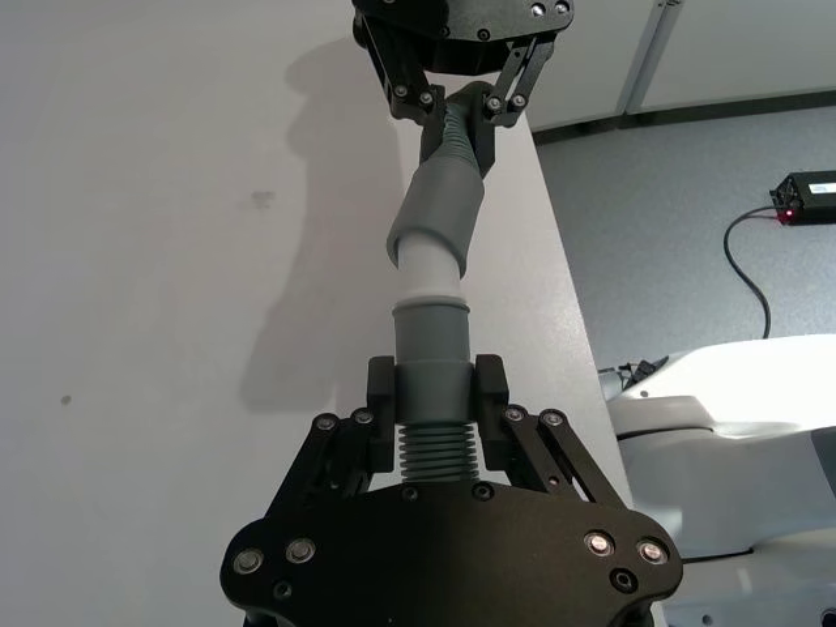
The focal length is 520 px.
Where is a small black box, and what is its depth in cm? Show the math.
Position in the image: (809, 195)
Edge pixels: (802, 173), (804, 225)
Size in the image = √((804 − 802)² + (225 − 173)²) = 52 px
Real size ≈ 10.9 cm
Distance = focal length × real size ÷ size in the image = 520 × 10.9 ÷ 52 = 109.0 cm
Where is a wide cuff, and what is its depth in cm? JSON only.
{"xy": [439, 208], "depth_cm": 18.4}
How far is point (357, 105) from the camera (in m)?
0.358
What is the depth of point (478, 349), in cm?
27.5
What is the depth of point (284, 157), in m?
0.335
